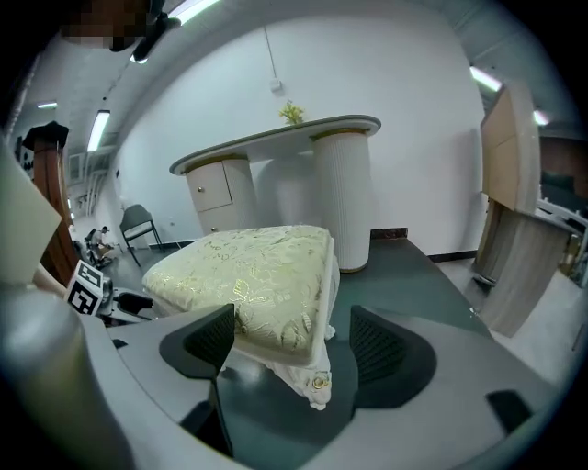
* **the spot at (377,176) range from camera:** 851mm
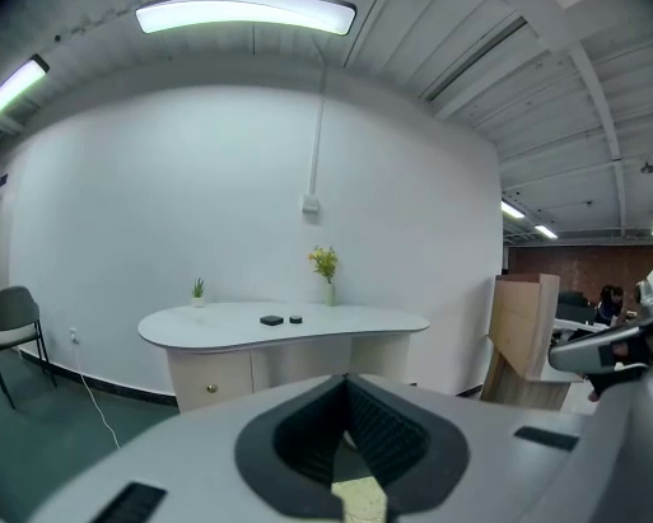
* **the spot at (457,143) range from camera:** 1376mm
